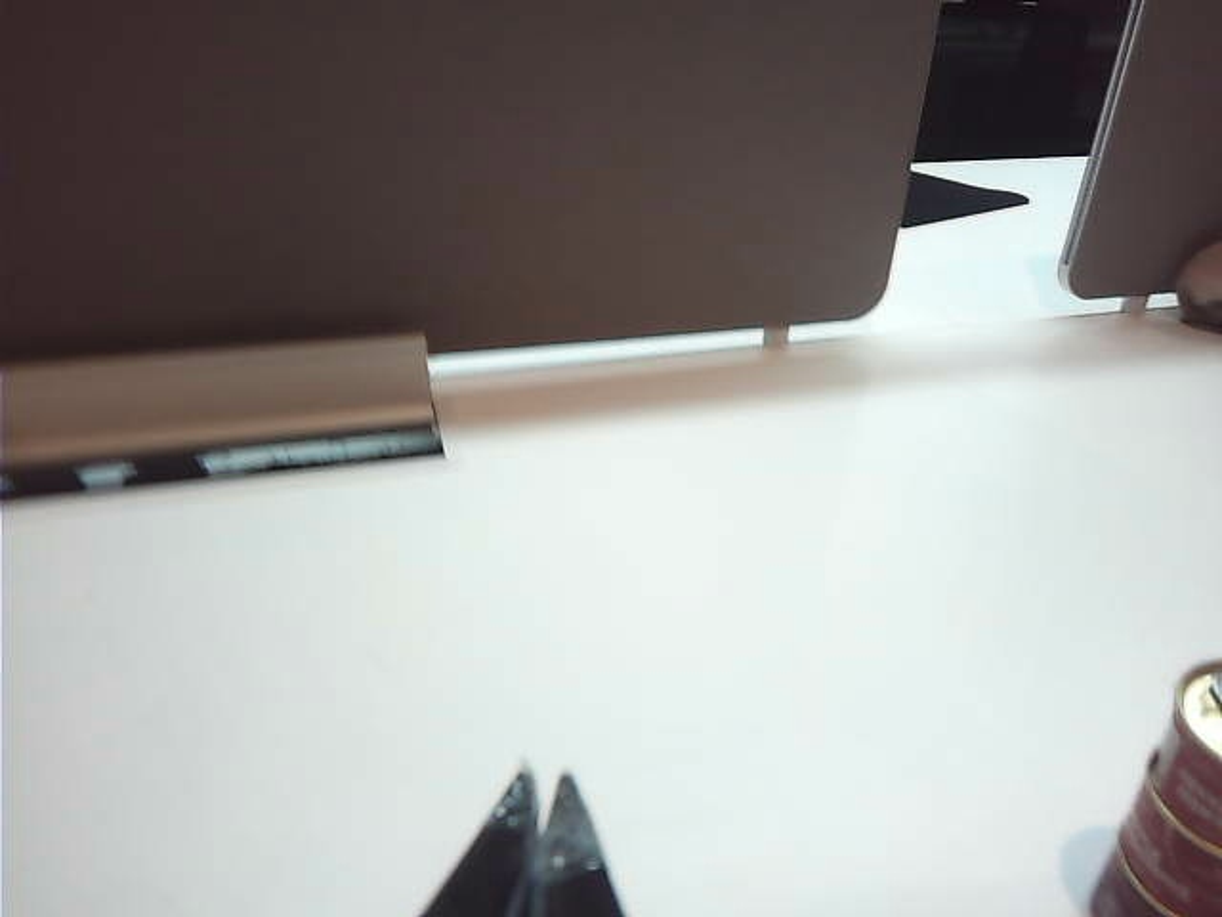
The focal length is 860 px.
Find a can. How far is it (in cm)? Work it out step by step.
Pixel: (1186, 774)
Edge pixels: (1186, 677), (1186, 826)
Apparent size = 826 - 677 = 149 px
True size: about 4.6 cm
Distance = focal length * true size / apparent size = 860 * 4.6 / 149 = 26.6 cm
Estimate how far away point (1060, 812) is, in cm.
35.8
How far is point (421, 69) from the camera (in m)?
0.584
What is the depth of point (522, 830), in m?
0.088
